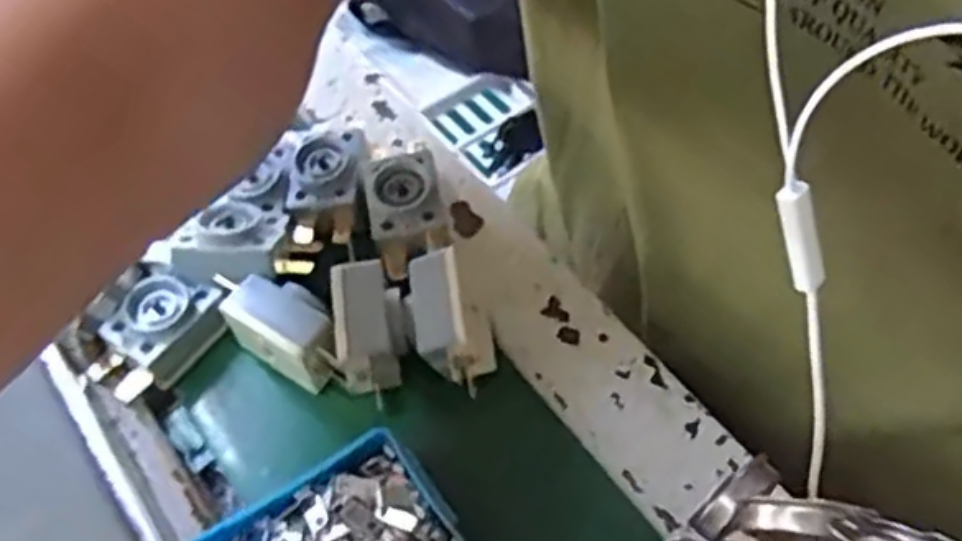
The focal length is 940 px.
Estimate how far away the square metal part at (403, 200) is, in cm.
34.5
